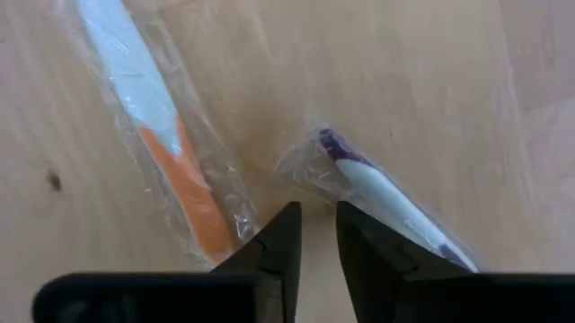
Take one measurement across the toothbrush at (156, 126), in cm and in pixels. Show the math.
Physical span ~ 1.4 cm
Edge pixels: (140, 135), (178, 116)
Span in the image = sqrt((178 - 140)**2 + (135 - 116)**2) = 42 px
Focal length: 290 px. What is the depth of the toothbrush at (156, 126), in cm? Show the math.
Depth = focal length * physical span / span in the image = 290 * 1.4 / 42 = 9.7 cm
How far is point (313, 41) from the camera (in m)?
0.104
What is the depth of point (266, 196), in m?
0.104
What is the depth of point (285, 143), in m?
0.104
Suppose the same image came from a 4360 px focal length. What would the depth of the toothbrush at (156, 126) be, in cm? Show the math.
Depth = focal length * physical span / span in the image = 4360 * 1.4 / 42 = 145.3 cm
